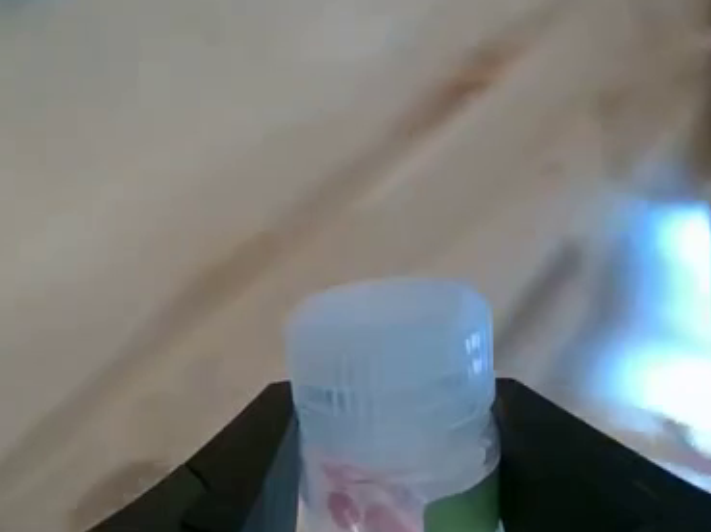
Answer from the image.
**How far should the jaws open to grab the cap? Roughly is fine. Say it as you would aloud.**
Three centimetres.

